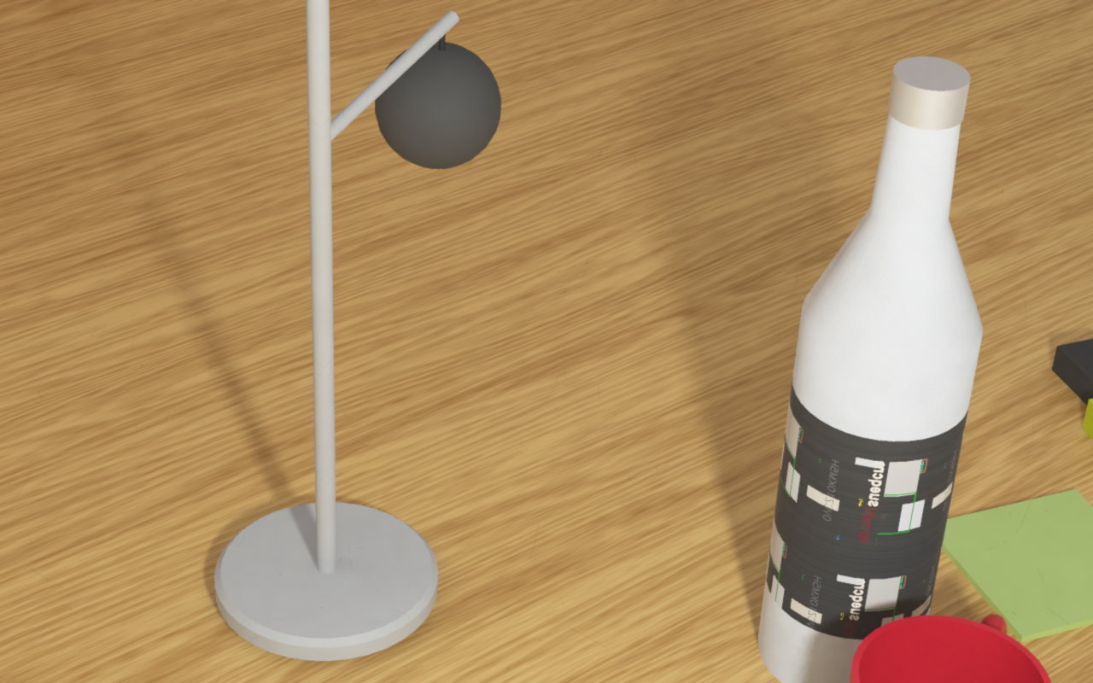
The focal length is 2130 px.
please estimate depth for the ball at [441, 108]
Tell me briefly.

Its depth is about 92.5cm.

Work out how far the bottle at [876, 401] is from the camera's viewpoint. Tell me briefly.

That's 87.5cm.

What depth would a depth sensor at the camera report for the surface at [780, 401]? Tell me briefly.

Around 116.5cm.

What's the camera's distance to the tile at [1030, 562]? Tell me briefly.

Its depth is about 105.4cm.

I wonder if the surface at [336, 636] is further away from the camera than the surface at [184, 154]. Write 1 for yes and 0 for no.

0

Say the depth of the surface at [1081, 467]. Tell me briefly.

I'd say 112.8cm.

